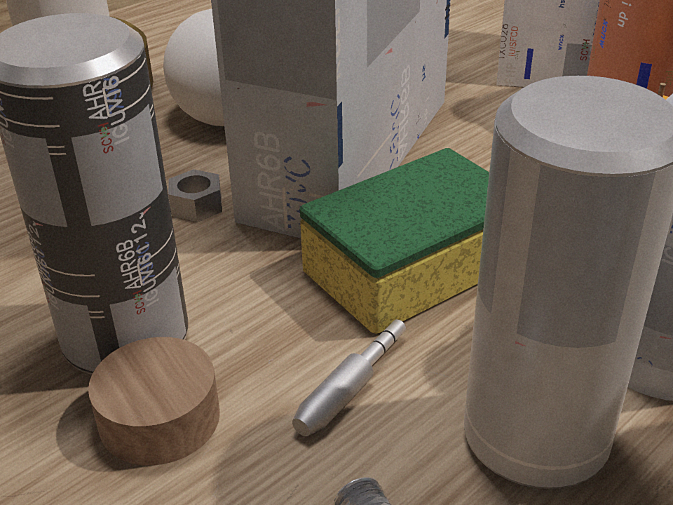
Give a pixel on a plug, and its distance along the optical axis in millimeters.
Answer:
[343, 384], 326 millimeters

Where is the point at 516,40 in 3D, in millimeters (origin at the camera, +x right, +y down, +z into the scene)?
(110, -130, 531)

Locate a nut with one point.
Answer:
[195,195]

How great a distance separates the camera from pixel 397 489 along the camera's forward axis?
0.301m

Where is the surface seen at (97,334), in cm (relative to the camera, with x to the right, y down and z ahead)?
(-9.1, 3.1, 32.9)

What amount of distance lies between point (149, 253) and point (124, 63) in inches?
2.89

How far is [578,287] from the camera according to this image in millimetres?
242

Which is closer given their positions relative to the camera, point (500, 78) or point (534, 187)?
point (534, 187)

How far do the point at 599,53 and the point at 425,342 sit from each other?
0.217 metres

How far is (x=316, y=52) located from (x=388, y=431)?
6.15 inches

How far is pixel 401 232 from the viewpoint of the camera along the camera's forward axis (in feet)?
1.184

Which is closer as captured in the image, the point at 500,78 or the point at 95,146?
the point at 95,146

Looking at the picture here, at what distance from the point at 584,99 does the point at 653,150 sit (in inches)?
1.18

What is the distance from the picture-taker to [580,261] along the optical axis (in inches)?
9.33

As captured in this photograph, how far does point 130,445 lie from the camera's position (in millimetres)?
306

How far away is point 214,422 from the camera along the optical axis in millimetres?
322

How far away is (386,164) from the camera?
0.452 m

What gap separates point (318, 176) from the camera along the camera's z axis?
15.53 inches

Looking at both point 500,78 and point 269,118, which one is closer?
point 269,118
